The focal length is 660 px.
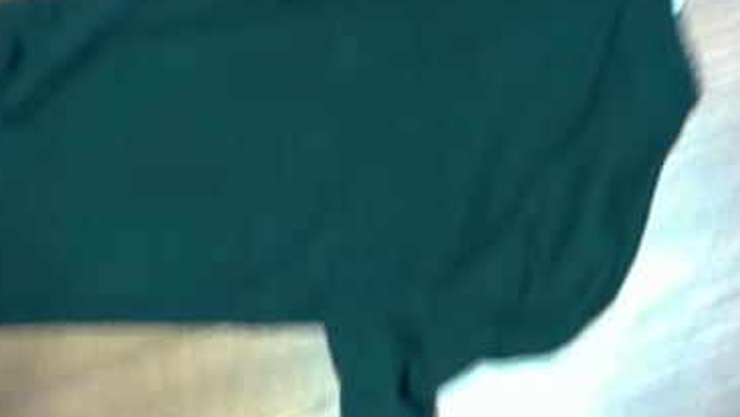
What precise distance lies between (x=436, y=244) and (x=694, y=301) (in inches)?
6.51

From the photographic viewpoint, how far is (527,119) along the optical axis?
1.527 feet

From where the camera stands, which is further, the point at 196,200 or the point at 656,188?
the point at 196,200

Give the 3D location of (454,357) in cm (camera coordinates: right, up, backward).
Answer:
(5.7, -10.3, -45.2)

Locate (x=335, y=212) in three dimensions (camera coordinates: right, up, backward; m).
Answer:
(-0.027, -0.003, -0.499)

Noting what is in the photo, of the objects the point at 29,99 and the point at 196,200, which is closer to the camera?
the point at 196,200

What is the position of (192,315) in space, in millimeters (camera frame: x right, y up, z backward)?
(-146, -88, -525)

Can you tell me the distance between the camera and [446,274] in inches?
18.34

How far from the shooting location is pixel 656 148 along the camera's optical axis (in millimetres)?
438

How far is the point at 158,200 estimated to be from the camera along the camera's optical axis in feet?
1.818

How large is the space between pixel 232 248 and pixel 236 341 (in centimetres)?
7.4

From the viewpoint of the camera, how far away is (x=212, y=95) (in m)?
0.554

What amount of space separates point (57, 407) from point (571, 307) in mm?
441

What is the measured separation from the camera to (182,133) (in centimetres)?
55.7

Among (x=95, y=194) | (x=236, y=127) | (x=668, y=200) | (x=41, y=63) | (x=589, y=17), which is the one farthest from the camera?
(x=41, y=63)

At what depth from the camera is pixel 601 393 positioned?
0.423 m

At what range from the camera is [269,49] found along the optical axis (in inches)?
21.42

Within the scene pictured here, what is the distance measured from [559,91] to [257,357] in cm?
29.5

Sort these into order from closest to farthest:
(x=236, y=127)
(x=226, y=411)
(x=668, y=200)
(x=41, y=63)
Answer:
(x=668, y=200), (x=226, y=411), (x=236, y=127), (x=41, y=63)

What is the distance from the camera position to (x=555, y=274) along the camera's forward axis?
1.450 feet

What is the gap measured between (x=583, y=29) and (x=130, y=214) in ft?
1.282

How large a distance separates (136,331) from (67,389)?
0.292ft

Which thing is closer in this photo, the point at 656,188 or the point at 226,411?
the point at 656,188
